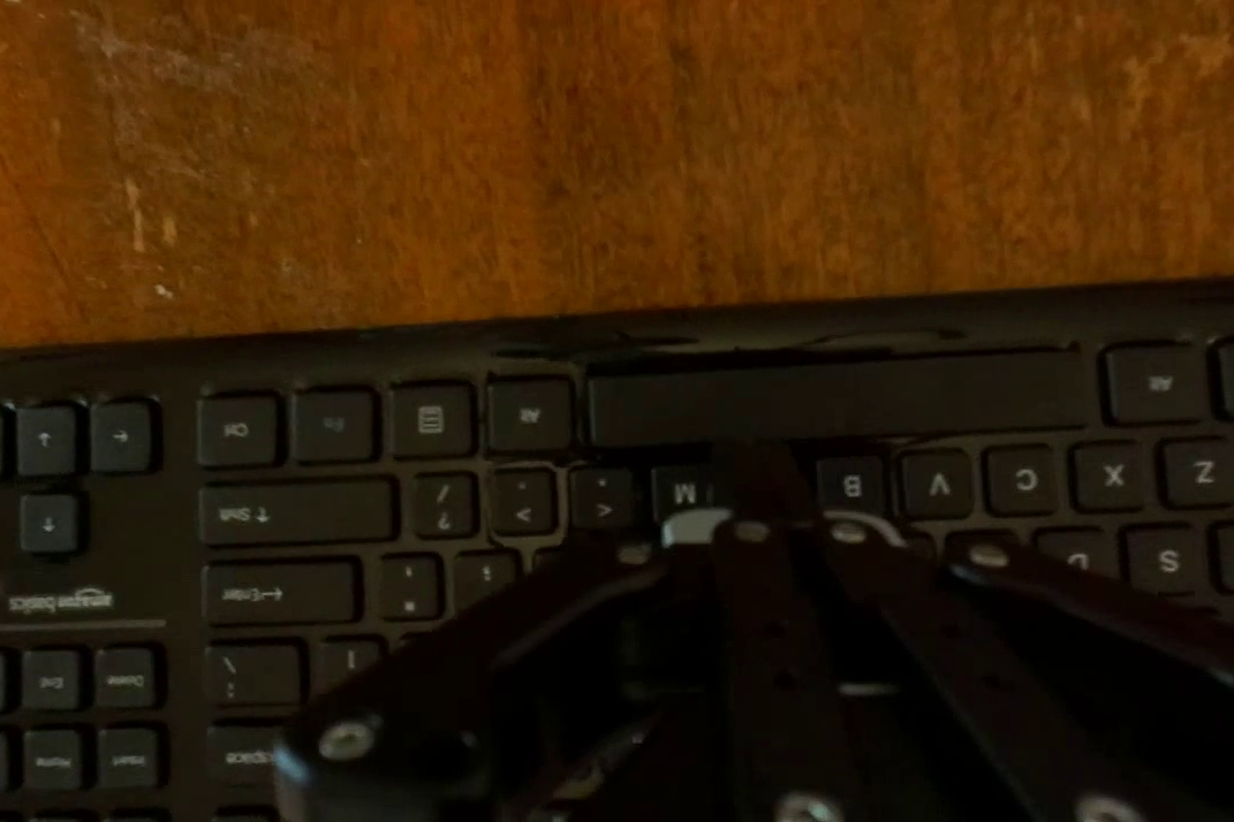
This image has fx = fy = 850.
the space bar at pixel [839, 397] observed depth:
19.3 cm
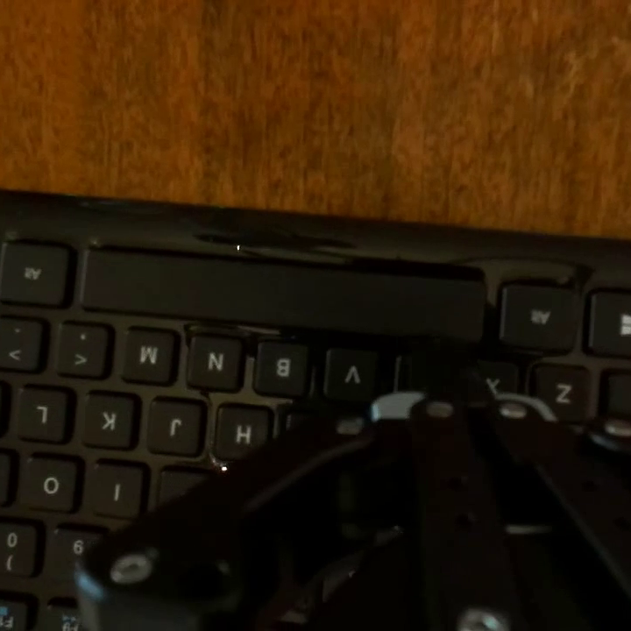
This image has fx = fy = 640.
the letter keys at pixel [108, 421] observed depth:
17.9 cm
